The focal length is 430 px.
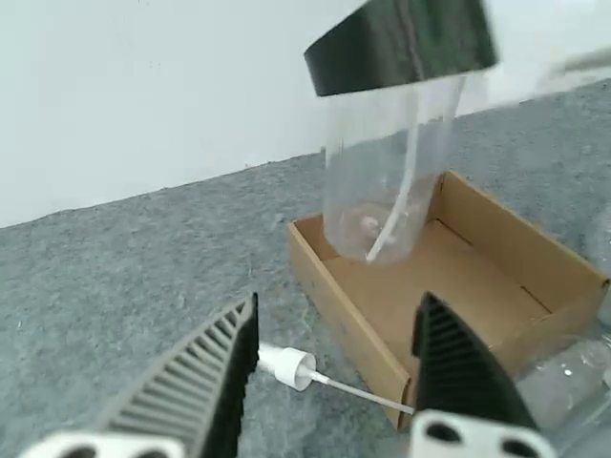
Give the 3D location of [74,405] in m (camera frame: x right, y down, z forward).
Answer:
(-0.124, 0.101, 0.244)

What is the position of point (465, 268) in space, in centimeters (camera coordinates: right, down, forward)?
(12.3, 3.1, 31.9)

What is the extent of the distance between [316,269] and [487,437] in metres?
0.20

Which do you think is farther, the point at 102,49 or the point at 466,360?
the point at 102,49

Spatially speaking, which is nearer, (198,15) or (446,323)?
(446,323)

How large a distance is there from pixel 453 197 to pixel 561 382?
144 millimetres

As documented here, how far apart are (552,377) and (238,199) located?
0.833ft

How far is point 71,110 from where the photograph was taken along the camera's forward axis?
37.5cm

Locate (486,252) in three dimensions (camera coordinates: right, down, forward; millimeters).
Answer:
(140, 20, 323)

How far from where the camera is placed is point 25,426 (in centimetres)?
23.5

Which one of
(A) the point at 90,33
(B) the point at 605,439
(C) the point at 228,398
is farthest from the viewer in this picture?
(A) the point at 90,33

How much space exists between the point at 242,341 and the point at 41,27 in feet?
1.16

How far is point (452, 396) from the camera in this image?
0.268 ft

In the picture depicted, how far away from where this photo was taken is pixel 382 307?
298mm

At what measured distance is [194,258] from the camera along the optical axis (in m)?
0.32

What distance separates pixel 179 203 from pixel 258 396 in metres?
0.18

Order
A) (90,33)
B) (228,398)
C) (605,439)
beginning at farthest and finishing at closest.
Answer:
(90,33) → (605,439) → (228,398)

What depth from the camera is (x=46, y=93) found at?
14.40 inches

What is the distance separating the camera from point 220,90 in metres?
0.41

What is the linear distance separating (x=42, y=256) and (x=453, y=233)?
31.7 cm

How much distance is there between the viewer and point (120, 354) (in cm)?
26.7

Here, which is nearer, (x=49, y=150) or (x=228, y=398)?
(x=228, y=398)

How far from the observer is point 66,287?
0.31m
